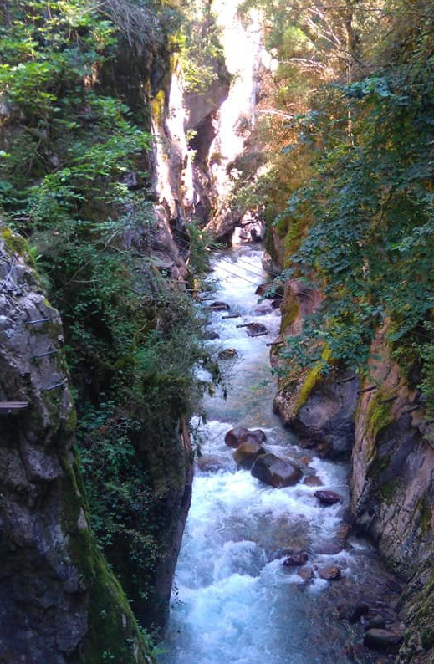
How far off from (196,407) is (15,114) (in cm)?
503

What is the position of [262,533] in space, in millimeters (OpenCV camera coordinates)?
(843, 3755, 10189)

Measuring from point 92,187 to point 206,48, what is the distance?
13.1m

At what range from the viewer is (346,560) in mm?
9366

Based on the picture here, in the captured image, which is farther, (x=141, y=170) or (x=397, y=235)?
(x=141, y=170)

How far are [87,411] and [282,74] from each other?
50.8 ft

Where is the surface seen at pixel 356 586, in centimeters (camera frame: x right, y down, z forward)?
(225, 410, 878)

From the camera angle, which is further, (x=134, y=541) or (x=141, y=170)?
(x=141, y=170)

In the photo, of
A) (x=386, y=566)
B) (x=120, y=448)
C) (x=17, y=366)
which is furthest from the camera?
(x=386, y=566)

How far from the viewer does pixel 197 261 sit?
13558 millimetres

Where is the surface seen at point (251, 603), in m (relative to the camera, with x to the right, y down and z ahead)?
(0.55, 4.34, 8.74)

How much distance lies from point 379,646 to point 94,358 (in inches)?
219

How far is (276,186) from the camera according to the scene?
714 inches

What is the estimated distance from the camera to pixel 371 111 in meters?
6.02

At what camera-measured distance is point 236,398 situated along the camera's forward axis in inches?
589

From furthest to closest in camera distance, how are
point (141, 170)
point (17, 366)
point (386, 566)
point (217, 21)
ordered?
point (217, 21) → point (141, 170) → point (386, 566) → point (17, 366)

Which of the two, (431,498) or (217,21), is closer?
(431,498)

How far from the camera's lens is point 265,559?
378 inches

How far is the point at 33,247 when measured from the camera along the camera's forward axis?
553cm

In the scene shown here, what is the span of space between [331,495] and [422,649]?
16.4 ft

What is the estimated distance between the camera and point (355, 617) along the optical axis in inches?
320

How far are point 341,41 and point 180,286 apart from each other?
28.5ft

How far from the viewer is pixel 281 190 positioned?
58.8 ft
